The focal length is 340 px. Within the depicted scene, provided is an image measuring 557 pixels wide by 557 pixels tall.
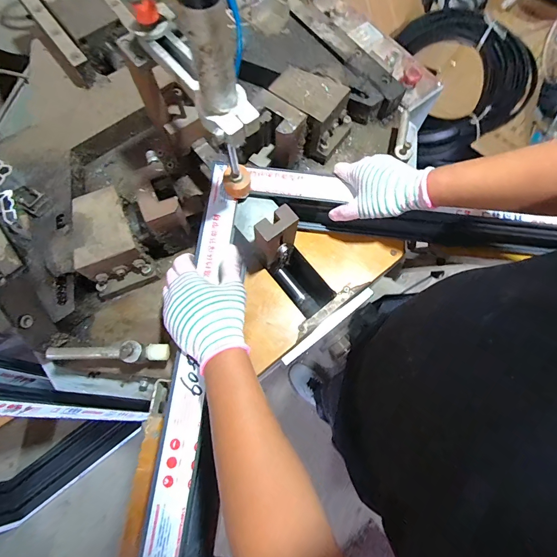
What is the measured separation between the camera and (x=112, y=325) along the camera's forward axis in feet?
1.75

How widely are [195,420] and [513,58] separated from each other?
1.73m

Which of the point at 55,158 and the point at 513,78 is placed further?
the point at 513,78

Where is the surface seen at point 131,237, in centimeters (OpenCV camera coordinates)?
(-20.3, -5.7, 47.0)

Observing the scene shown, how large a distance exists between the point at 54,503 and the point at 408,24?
7.666 feet

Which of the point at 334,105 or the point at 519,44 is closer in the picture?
the point at 334,105

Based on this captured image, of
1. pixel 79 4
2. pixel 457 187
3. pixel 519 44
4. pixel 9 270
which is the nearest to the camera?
pixel 457 187

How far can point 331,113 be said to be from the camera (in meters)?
0.54

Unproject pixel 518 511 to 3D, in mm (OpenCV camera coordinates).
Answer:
(226, 219, 319)

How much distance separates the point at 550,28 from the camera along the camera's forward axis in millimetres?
1277

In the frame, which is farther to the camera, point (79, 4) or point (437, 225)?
point (79, 4)

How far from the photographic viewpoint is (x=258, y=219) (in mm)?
518

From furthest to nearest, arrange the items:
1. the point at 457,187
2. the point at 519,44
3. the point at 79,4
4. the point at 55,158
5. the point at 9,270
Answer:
the point at 519,44 → the point at 79,4 → the point at 55,158 → the point at 9,270 → the point at 457,187

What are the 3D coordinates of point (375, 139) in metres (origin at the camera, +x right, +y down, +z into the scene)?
(0.181, -0.259, 0.633)

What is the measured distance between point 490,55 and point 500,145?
35.9 centimetres

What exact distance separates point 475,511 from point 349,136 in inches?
22.64

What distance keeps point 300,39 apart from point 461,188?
17.42 inches

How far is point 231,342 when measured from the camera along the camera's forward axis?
1.311 feet

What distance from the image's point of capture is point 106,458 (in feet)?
4.27

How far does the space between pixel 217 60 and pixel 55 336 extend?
16.90 inches

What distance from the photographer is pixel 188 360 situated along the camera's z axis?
1.456 feet

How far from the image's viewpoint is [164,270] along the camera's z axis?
0.56m

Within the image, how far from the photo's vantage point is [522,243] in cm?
56.7
